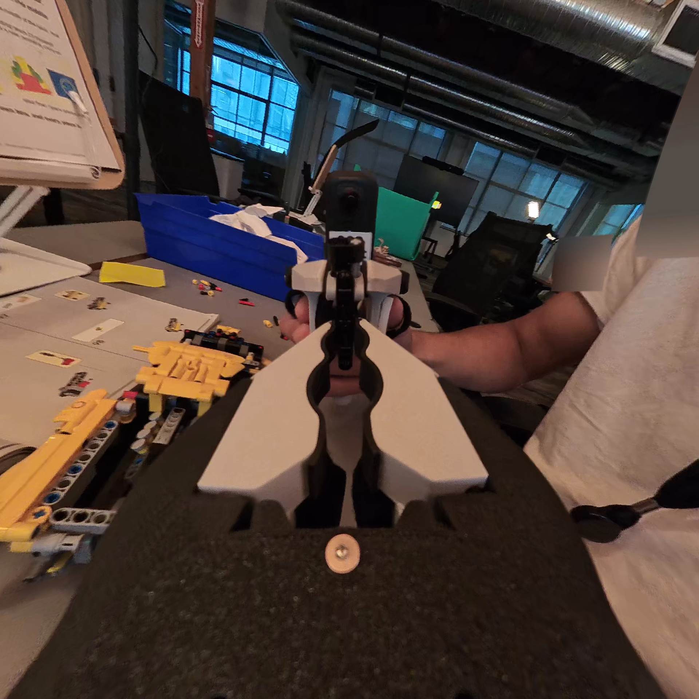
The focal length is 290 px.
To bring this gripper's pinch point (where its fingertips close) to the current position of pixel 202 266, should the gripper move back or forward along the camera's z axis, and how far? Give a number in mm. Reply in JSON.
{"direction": "forward", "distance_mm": 375}

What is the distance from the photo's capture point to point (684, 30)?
2.334 m

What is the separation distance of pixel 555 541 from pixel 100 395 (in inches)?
9.66

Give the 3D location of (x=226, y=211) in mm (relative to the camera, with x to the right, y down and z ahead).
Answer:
(-280, -315, 668)

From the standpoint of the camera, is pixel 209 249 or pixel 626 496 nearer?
pixel 626 496

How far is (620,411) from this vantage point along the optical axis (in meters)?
0.268

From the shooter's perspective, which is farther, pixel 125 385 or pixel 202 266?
pixel 202 266

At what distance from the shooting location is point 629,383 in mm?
267

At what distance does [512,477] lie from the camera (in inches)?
2.60

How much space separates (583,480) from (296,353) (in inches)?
12.56

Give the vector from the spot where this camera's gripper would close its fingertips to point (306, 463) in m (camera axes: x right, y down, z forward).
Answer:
(-0.010, 0.041, -0.084)

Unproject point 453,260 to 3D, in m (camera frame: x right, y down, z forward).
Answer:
(0.517, -0.440, 1.455)

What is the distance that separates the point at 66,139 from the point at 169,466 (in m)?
0.474

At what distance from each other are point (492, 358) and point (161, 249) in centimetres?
57.3

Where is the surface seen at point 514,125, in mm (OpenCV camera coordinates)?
(2790, -3772, 4945)

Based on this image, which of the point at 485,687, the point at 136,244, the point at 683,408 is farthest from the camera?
the point at 136,244

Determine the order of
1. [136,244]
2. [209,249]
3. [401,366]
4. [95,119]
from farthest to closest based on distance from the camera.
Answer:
[136,244] → [209,249] → [95,119] → [401,366]

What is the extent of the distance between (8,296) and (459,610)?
1.608ft

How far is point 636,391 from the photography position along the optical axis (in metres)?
0.261

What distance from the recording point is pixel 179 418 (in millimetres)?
200

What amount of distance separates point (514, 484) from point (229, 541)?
0.059 metres

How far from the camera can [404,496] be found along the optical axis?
0.069 metres

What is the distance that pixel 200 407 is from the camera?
8.35 inches

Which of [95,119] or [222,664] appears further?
[95,119]

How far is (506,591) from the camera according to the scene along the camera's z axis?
0.149ft

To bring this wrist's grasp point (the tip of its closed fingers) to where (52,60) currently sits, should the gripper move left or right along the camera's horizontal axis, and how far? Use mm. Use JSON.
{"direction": "left", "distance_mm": 333}

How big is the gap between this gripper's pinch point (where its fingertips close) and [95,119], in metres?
0.481
